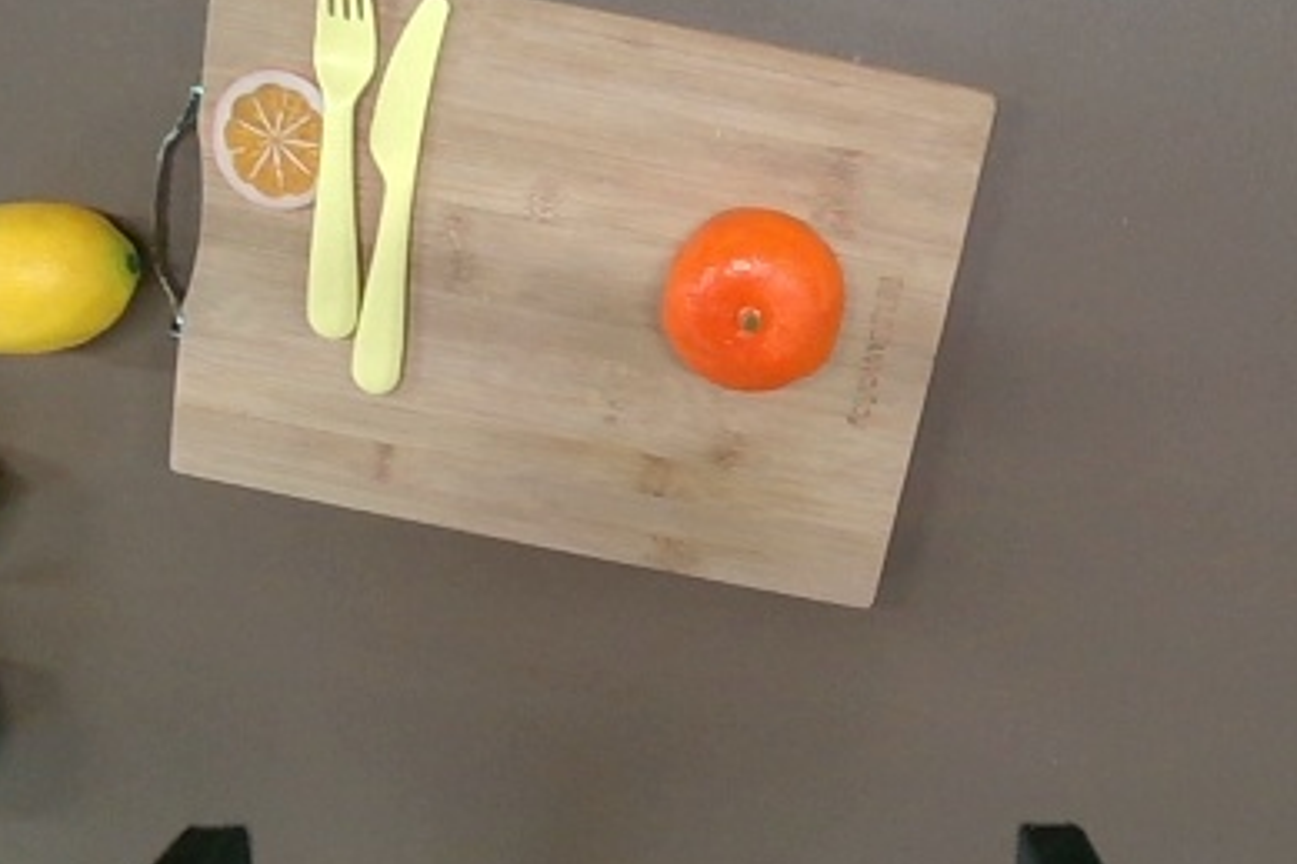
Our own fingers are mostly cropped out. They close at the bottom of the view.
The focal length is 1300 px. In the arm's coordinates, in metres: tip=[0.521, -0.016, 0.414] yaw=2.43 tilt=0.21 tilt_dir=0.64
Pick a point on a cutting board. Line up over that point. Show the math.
Cutting board: pixel (551, 425)
Spot straight below the gripper: (732, 263)
Error right in the picture ≈ -0.084 m
Error up in the picture ≈ -0.083 m
Picture right, in the arm's axes = (cos(yaw), sin(yaw)) = (cos(2.43), sin(2.43)) = (-0.757, 0.653)
Picture up, in the arm's axes = (-sin(yaw), cos(yaw)) = (-0.653, -0.757)
Move = error right × picture right + error up × picture up = -0.084 × (-0.757, 0.653) + (-0.083) × (-0.653, -0.757) = (0.118, 0.008) m
Target = tip + move = (0.521, -0.016) + (0.118, 0.008) = (0.639, -0.008) m
Distance to move = √(0.118² + 0.008²) = 0.118 m
Lined up before moving (within 0.02 m)? 0.118 ≥ 0.02, so no
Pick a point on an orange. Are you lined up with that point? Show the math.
Orange: pixel (751, 318)
Spot straight below the gripper: (732, 263)
Error right in the picture ≈ 0.008 m
Error up in the picture ≈ -0.021 m
Picture right, in the arm's axes = (cos(yaw), sin(yaw)) = (cos(2.43), sin(2.43)) = (-0.757, 0.653)
Picture up, in the arm's axes = (-sin(yaw), cos(yaw)) = (-0.653, -0.757)
Move = error right × picture right + error up × picture up = 0.008 × (-0.757, 0.653) + (-0.021) × (-0.653, -0.757) = (0.008, 0.021) m
Target = tip + move = (0.521, -0.016) + (0.008, 0.021) = (0.529, 0.005) m
Distance to move = √(0.008² + 0.021²) = 0.022 m
Lined up (within 0.02 m)? 0.022 ≥ 0.02, so no
